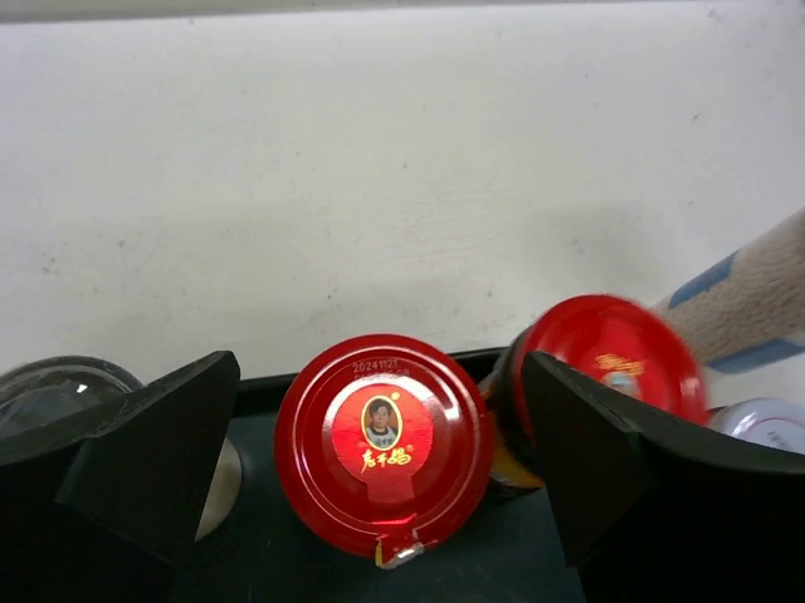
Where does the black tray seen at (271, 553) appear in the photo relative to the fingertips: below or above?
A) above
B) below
B)
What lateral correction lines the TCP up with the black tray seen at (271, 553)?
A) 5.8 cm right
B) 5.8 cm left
B)
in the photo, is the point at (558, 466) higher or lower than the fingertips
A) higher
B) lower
B)
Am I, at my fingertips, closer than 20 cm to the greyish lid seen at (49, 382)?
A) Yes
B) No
A)
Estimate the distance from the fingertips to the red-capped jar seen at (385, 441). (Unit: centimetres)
2.3 cm
